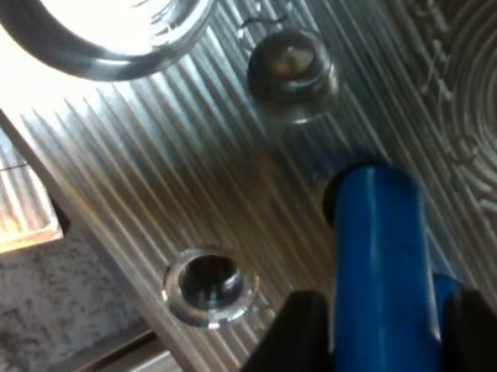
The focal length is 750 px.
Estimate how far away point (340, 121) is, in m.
0.149
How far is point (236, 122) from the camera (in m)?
0.146
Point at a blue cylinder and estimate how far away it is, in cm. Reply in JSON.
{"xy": [389, 352], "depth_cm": 9.9}
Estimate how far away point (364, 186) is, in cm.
14.1
